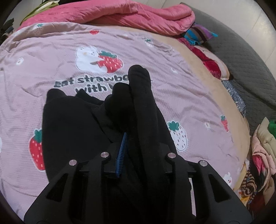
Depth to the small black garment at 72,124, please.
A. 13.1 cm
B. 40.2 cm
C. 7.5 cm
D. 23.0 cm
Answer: A. 13.1 cm
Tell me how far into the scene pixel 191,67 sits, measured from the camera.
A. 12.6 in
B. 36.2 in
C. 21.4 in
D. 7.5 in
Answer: C. 21.4 in
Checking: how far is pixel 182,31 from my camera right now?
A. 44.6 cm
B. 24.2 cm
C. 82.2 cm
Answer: C. 82.2 cm
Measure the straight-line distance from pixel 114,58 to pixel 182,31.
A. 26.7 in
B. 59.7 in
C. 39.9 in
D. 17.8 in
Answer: C. 39.9 in
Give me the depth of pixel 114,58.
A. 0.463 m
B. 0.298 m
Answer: B. 0.298 m
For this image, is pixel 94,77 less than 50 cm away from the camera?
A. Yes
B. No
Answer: A. Yes
